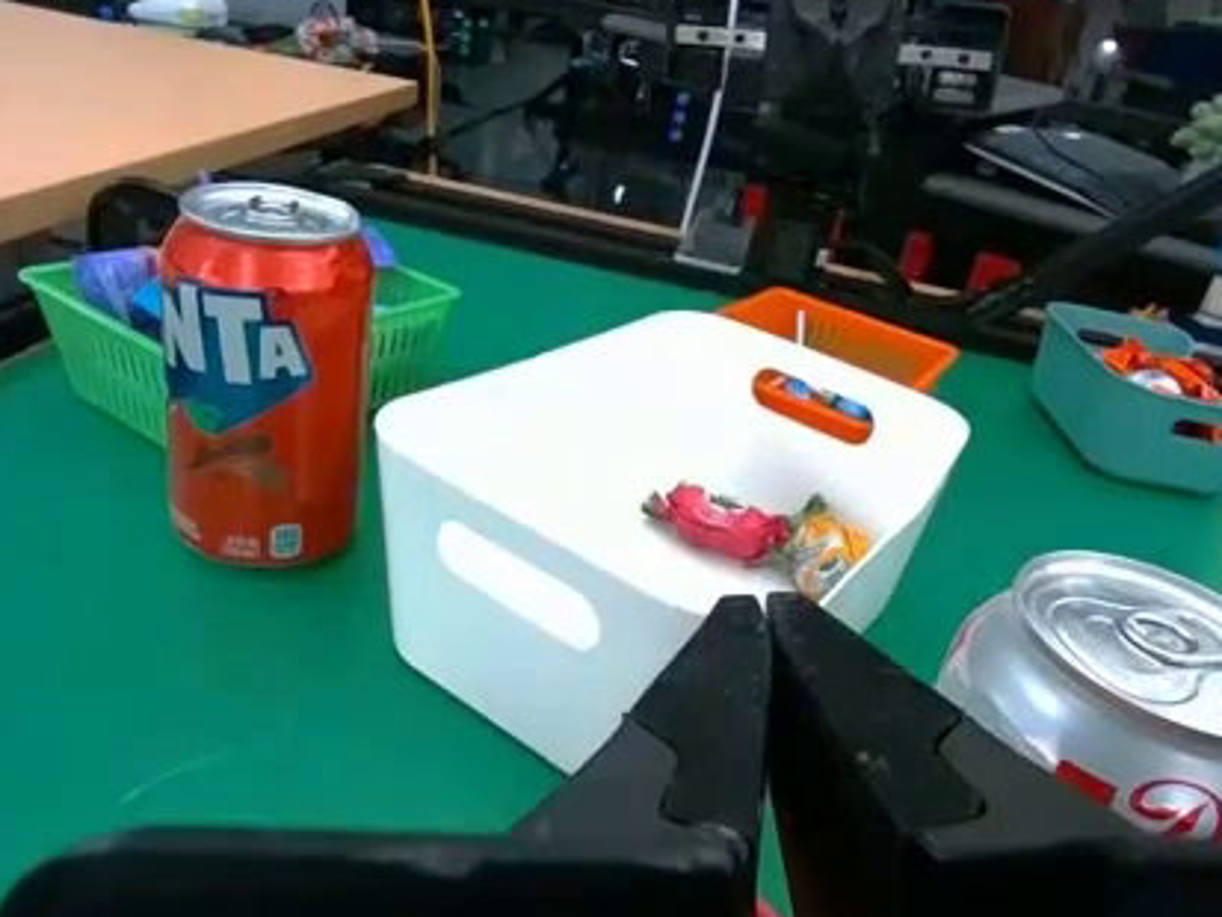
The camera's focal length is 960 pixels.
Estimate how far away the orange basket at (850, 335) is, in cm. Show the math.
Actual size ≈ 11.7 cm
Edges: (742, 299), (943, 370)
Size in pixels = √((943 - 742)² + (370 - 299)²) = 213 px
Distance = focal length × actual size / size in pixels = 960 × 11.7 / 213 = 52.7 cm
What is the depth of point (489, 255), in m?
0.71
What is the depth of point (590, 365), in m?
0.36
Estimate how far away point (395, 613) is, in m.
0.30
